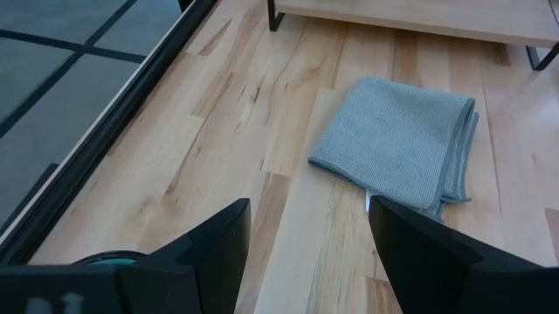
The black frame rail @ (30, 231) is at a depth of 27.7 cm.
The left/right gap between the gripper fingers and the black frame rail @ (30, 231) measures 26.0 cm to the left.
